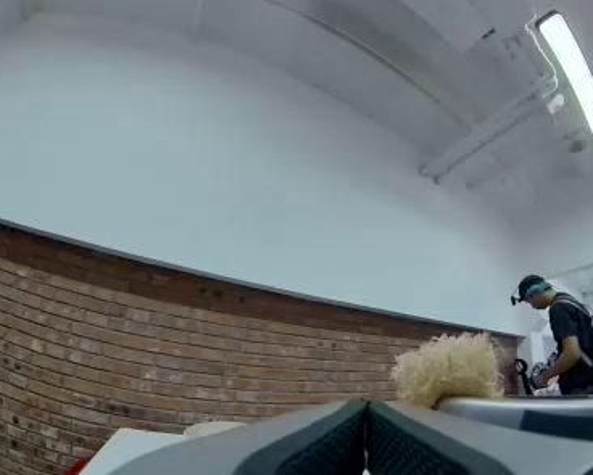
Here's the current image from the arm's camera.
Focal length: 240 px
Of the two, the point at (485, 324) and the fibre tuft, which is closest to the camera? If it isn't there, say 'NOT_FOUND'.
When the point at (485, 324) and the fibre tuft are compared by distance to the camera, the closer is the fibre tuft.
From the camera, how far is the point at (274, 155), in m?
The point at (274, 155) is at a depth of 1.54 metres.
